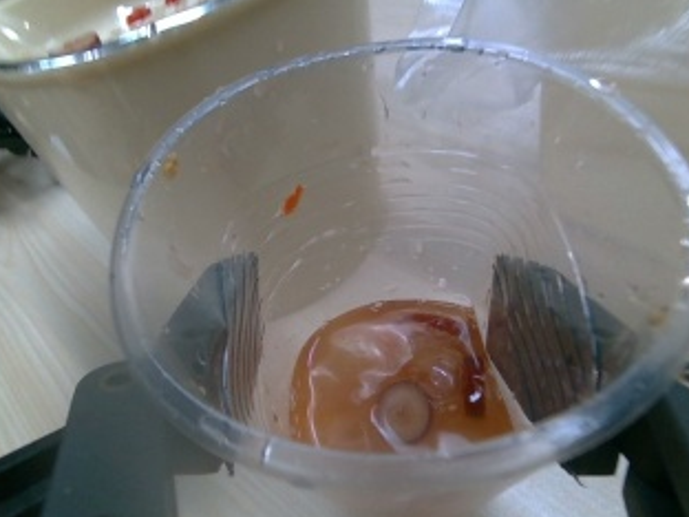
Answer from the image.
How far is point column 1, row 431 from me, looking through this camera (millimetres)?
around 207 millimetres
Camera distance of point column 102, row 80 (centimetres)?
around 15.4 centimetres
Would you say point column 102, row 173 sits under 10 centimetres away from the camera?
nope
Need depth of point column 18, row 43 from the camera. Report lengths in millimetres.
around 199 millimetres
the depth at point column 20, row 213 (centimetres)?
around 33.1 centimetres
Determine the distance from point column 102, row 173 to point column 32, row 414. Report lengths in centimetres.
around 11.6 centimetres
